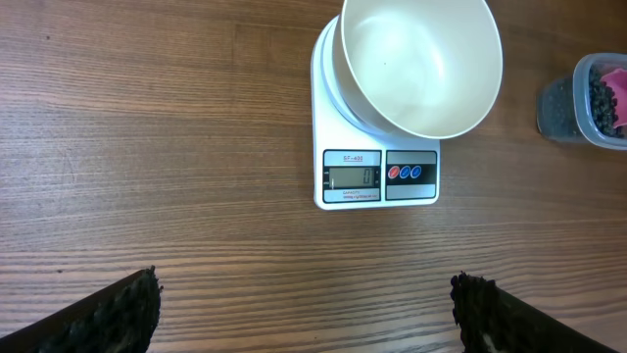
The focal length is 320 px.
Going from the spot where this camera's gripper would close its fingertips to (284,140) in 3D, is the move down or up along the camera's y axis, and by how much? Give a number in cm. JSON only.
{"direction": "up", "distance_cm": 7.2}

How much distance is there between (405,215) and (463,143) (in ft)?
0.419

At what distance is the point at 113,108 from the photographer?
28.4 centimetres

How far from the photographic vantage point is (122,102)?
287 mm

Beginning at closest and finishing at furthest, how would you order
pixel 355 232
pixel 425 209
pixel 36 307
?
pixel 36 307
pixel 355 232
pixel 425 209

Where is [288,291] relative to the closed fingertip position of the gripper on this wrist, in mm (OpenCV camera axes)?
(-25, 83, 230)

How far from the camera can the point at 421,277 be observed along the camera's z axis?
37.7cm

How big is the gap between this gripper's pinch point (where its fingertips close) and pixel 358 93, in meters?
0.194

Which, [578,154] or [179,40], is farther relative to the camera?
[578,154]

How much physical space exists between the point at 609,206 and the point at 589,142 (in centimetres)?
17.2

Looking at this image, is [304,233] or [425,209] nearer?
[304,233]

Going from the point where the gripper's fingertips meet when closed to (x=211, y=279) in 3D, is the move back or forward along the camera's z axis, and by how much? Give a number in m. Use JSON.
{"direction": "forward", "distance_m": 0.207}

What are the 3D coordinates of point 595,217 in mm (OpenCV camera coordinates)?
(429, 60, 480)

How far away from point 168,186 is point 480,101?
1.003ft

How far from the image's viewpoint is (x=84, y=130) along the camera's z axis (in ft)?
0.906

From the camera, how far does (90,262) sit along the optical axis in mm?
272

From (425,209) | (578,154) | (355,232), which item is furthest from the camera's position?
(578,154)

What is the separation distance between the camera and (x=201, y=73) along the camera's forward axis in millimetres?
311

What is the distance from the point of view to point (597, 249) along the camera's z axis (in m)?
0.477

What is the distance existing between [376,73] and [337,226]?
0.168 meters

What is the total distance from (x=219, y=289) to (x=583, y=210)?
527mm

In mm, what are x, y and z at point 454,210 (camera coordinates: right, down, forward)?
(176, 41, 397)

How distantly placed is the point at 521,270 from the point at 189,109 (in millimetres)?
461

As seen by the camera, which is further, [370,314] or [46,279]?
[370,314]

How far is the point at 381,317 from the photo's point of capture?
1.173 ft

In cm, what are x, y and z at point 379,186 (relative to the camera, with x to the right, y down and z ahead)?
(7.1, 1.0, 34.5)

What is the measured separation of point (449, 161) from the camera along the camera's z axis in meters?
0.400
